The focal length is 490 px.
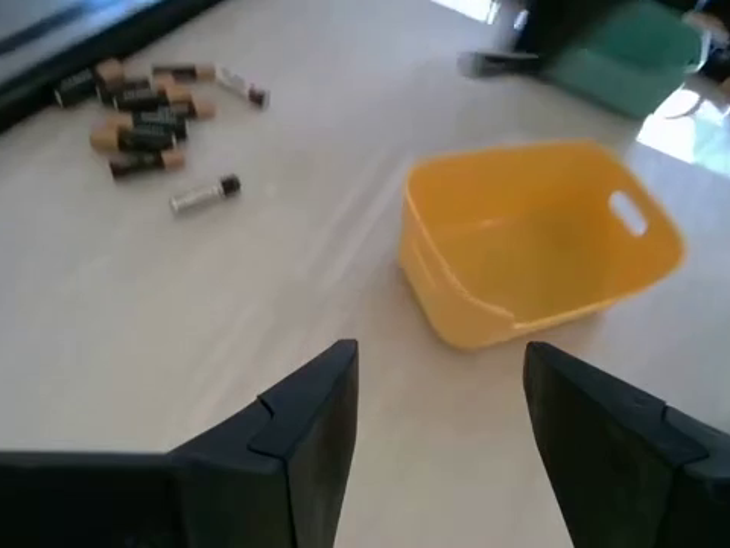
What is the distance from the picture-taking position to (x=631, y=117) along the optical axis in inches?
17.76

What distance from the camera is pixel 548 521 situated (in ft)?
0.759

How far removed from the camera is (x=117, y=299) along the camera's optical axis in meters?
0.261

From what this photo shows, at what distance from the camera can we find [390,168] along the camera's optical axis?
35.4 centimetres

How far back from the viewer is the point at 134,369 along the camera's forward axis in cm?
24.1

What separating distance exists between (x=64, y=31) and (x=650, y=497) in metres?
0.437

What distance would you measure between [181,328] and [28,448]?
0.266ft

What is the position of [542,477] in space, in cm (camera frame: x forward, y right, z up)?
(24.3, 9.0, -10.2)

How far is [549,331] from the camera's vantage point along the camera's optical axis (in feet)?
0.970

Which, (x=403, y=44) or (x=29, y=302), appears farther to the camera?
(x=403, y=44)

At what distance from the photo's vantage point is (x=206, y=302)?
269 mm

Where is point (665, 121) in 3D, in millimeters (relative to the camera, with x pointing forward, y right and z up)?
(460, 289, 147)

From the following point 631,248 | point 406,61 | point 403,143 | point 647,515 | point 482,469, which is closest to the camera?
point 647,515

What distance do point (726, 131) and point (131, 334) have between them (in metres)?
0.549

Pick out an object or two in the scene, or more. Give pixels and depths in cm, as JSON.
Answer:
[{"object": "orange tray", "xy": [540, 261], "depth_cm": 31.2}]

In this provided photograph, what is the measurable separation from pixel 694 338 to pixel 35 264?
0.395 meters

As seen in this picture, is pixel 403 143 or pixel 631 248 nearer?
pixel 631 248

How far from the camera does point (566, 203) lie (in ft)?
1.075
